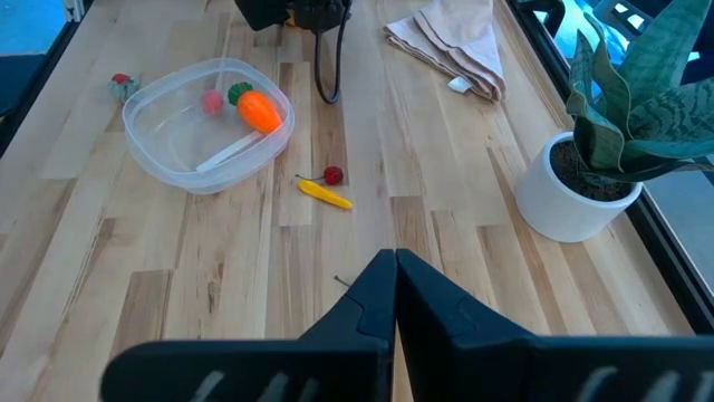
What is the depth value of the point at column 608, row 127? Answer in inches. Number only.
9.3
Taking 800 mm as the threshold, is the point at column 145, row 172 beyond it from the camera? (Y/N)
N
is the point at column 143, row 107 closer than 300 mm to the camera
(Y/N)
N
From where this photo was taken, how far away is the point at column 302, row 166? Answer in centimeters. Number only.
42.3
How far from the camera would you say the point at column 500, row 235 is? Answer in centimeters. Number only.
38.7
